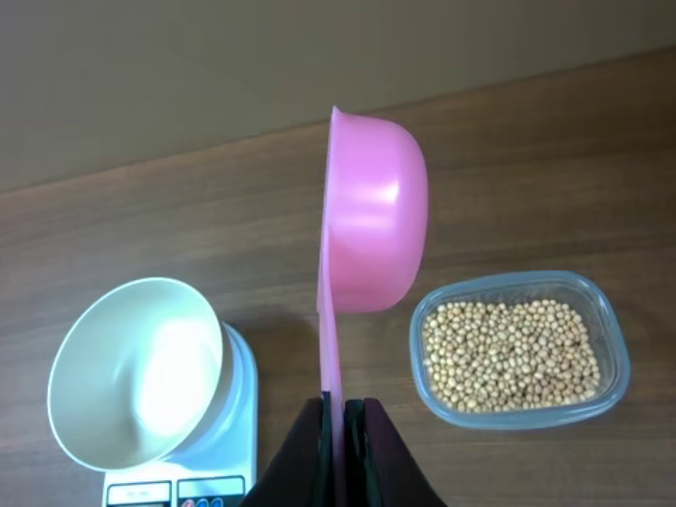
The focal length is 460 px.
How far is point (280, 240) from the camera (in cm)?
54.2
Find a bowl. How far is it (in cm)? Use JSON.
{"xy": [516, 288], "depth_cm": 38.6}
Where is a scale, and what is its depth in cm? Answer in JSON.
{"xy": [203, 478], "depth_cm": 41.7}
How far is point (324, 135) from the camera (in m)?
0.601
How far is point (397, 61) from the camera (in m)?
0.539
